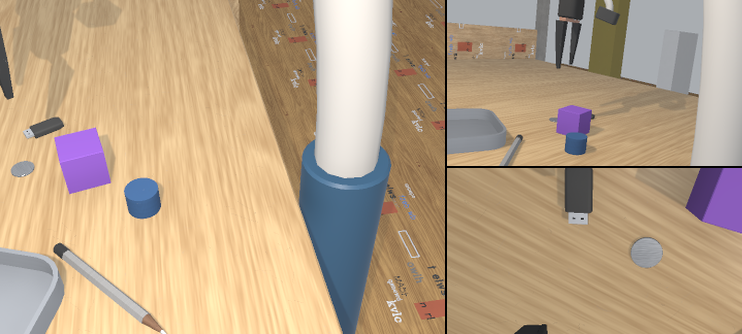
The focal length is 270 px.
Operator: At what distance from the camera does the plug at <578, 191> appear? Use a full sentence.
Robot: The plug at <578, 191> is at a depth of 19.1 cm.
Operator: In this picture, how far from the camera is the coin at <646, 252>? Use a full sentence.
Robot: In camera coordinates, the coin at <646, 252> has a depth of 20.8 cm.
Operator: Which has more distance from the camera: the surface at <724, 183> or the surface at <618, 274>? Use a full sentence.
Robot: Of the two, the surface at <618, 274> and the surface at <724, 183>, the farther is the surface at <618, 274>.
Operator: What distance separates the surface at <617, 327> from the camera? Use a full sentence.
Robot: The distance between the camera and the surface at <617, 327> comes out to 23.6 cm.
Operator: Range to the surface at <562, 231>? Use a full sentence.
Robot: The distance between the lens and the surface at <562, 231> is 21.1 cm.
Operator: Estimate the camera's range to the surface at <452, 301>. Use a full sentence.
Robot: The range from the camera to the surface at <452, 301> is 24.3 cm.
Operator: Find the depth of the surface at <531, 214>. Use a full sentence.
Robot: From where the picture was taken, the surface at <531, 214> is about 20.9 cm away.
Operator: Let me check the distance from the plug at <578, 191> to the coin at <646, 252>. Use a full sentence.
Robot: distance from the plug at <578, 191> to the coin at <646, 252> is roughly 7.0 cm
